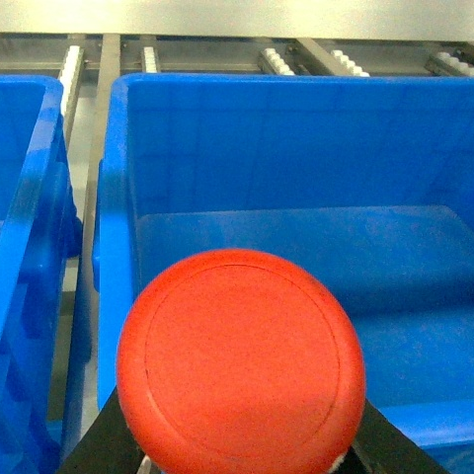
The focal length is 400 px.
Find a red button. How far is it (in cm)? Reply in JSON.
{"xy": [241, 379], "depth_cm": 5.7}
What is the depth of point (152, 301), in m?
0.064
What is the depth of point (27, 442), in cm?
22.7
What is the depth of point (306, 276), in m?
0.065
